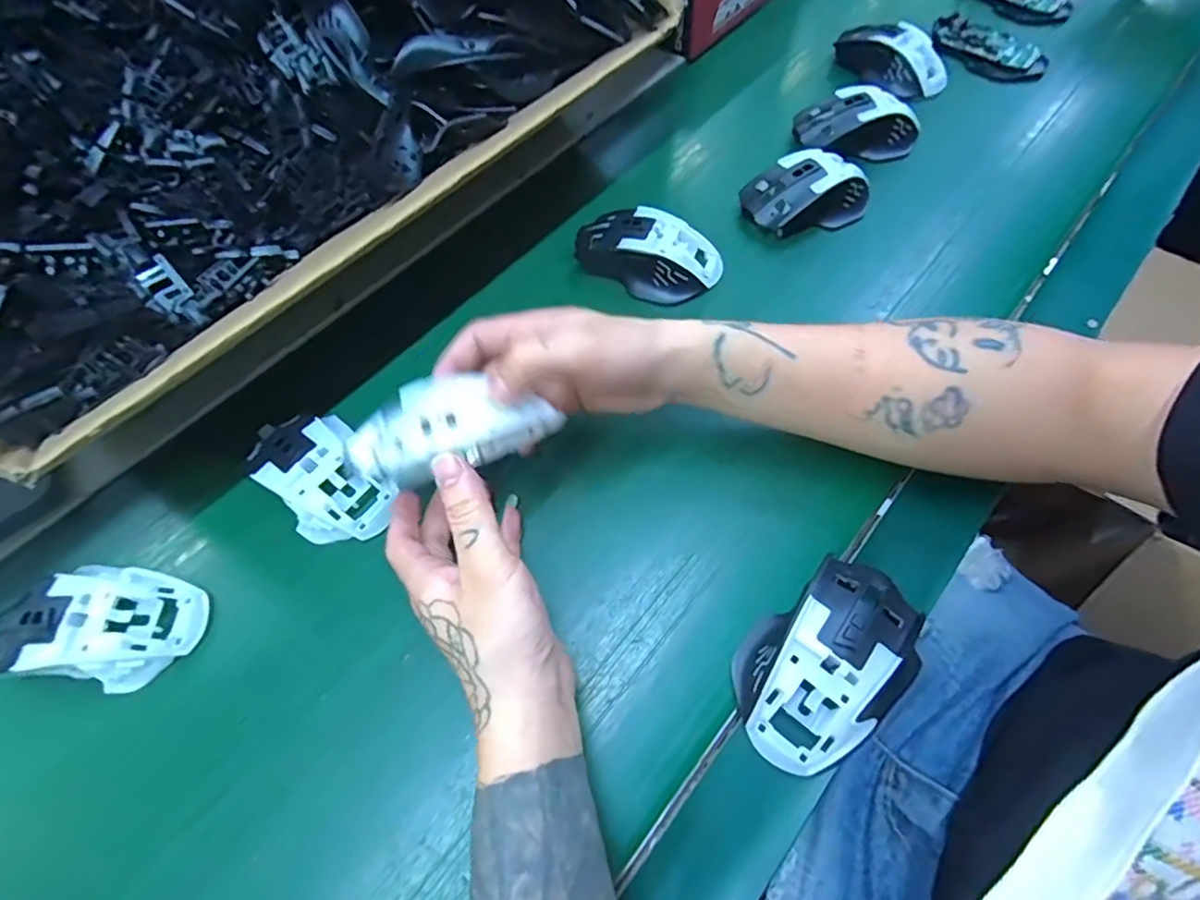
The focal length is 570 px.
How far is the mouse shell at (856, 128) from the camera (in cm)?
51.7
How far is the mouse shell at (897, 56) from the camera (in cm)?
56.0
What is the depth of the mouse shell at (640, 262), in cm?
45.0
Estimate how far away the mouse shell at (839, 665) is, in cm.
30.4
